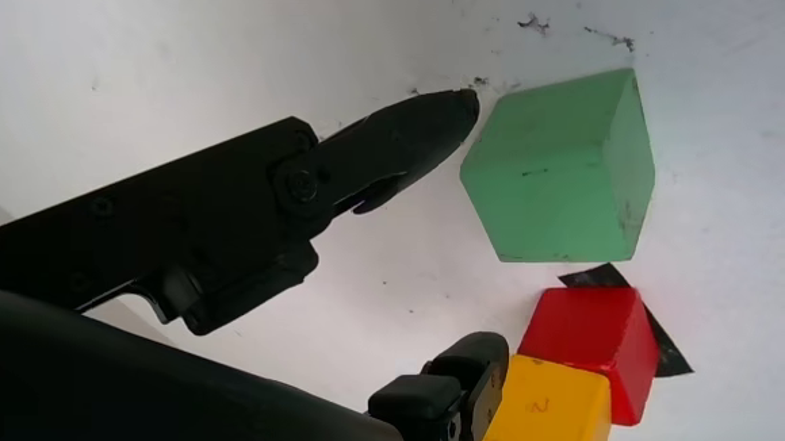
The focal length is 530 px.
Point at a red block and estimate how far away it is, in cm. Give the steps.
Pixel: (593, 328)
Edge pixels: (533, 318), (655, 369)
Size in the image = √((655 − 533)² + (369 − 318)²) = 132 px
True size ≈ 6.7 cm
Depth = focal length × true size ÷ size in the image = 530 × 6.7 ÷ 132 = 26.9 cm
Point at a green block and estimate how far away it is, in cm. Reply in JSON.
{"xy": [558, 175], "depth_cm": 17.8}
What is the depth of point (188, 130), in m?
0.35
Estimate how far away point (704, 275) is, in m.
0.24
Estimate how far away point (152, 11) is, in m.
0.28
